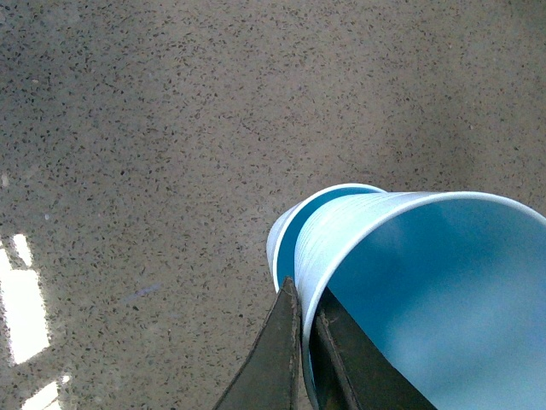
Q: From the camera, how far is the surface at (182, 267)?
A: roughly 8.7 inches
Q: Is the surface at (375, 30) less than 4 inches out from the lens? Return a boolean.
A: false
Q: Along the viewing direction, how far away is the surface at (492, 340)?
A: roughly 4.6 inches
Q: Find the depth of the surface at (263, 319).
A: roughly 9.1 inches
